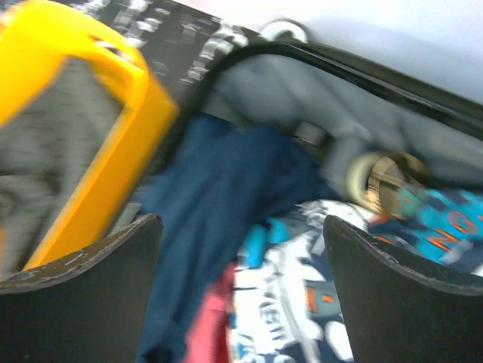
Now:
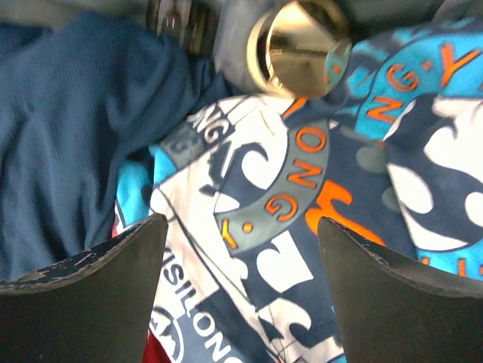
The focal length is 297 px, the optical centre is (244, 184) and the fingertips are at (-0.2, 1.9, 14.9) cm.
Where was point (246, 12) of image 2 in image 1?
[355, 147]
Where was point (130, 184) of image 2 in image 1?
[254, 238]
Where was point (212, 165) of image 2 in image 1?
[309, 243]
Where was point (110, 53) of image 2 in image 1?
[274, 152]
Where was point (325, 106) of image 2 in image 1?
[400, 225]
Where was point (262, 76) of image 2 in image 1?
[359, 192]
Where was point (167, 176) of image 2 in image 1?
[280, 241]
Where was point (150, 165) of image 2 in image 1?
[267, 230]
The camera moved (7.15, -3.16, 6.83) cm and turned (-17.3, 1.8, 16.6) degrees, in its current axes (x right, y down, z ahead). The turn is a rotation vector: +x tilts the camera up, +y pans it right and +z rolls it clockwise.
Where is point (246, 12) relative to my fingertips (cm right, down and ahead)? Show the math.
Match in image 1: (355, 147)
Lens distortion: small
Without the rotation = (355, 147) rotated by (17.3, -1.8, -16.6) degrees = (325, 18)
Parallax in x = 325 − 246 = 79 px
Pixels from centre = 325 − 244 = 81 px
Depth = (focal length × move right − pixels from centre × move ahead) ÷ parallax = (297 × 7.15 − 81 × 6.83) ÷ 79 = (2123.55 − 553.23) ÷ 79 = 1570.32 ÷ 79 = 19.9 cm
Right of the camera ≈ 0.1 cm
Down from the camera ≈ -11.7 cm
Offset = (right, down, depth) − fingertips = (0.1, -11.7, 19.9) − (-0.2, 1.9, 14.9) = (0.3, -13.6, 5.0) cm
Between the fingers? no
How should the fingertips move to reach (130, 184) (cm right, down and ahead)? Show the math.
Match in image 1: (254, 238)
Lens distortion: small
Without the rotation = (254, 238) rotated by (17.3, -1.8, -16.6) degrees = (247, 145)
Parallax in x = 247 − 130 = 117 px
Pixels from centre = 247 − 244 = 3 px
Depth = (focal length × move right − pixels from centre × move ahead) ÷ parallax = (297 × 7.15 − 3 × 6.83) ÷ 117 = (2123.55 − 20.49) ÷ 117 = 2103.06 ÷ 117 = 18.0 cm
Right of the camera = (x − centre x) × depth ÷ focal length = (130 − 244) × 18.0 ÷ 297 = -6.9 cm
Down from the camera = (y − centre y) × depth ÷ focal length = (184 − 184) × 18.0 ÷ 297 = 0.0 cm
Offset = (right, down, depth) − fingertips = (-6.9, 0.0, 18.0) − (-0.2, 1.9, 14.9) = (-6.7, -1.9, 3.1) cm
Between the fingers? no
